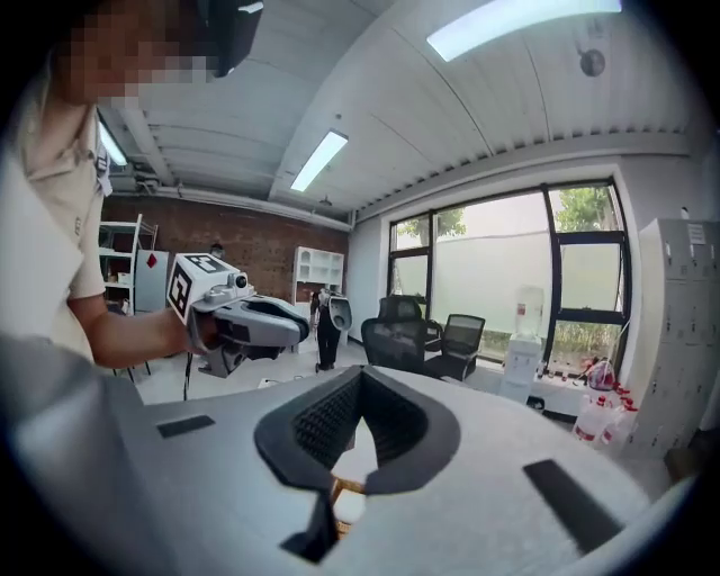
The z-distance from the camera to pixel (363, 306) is 3498 millimeters.
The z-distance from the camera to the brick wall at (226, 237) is 2504 millimeters.
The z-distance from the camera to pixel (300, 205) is 3315 millimeters.
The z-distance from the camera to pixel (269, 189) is 2651 millimeters.
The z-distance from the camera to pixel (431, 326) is 2396 millimeters.
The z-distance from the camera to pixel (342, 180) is 2521 millimeters.
